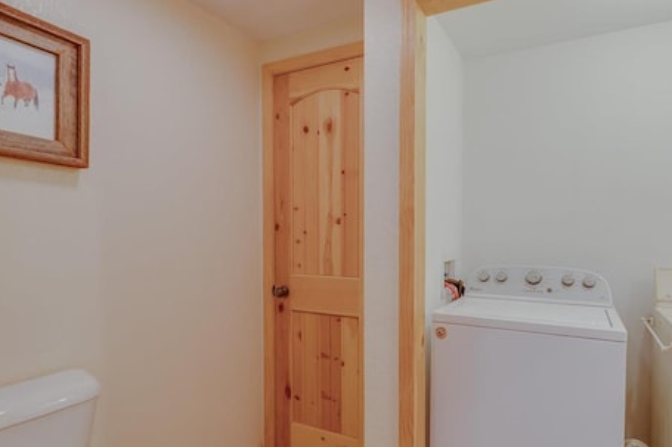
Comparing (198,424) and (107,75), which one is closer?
(107,75)

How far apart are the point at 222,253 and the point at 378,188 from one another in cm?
95

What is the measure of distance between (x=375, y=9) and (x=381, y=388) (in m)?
1.47

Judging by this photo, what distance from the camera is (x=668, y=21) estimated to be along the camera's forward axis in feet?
5.85

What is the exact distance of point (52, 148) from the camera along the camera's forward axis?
1.40 metres

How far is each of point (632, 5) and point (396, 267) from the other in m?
1.60

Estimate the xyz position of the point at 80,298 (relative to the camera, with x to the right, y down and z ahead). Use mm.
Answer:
(-908, 275, 1473)

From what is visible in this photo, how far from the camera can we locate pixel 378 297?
1506mm

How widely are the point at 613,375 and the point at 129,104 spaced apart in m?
2.08

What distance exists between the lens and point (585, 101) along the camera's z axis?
1967 mm

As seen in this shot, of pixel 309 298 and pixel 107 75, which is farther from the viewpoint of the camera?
pixel 309 298

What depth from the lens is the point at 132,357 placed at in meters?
1.62

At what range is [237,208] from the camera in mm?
2120

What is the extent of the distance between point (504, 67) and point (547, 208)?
84 centimetres

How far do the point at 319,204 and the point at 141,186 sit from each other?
2.70ft

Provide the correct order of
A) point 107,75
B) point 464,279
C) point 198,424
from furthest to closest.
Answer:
point 464,279 → point 198,424 → point 107,75

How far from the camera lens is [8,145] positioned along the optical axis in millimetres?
1297

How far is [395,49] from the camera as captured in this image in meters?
1.48

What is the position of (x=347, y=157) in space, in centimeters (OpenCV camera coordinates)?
(7, -33, 200)

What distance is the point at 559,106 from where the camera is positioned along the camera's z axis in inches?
80.0

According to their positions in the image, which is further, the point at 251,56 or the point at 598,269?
the point at 251,56

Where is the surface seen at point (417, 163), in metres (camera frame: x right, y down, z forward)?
(0.31, -0.22, 1.44)

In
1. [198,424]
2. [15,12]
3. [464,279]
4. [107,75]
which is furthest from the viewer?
[464,279]
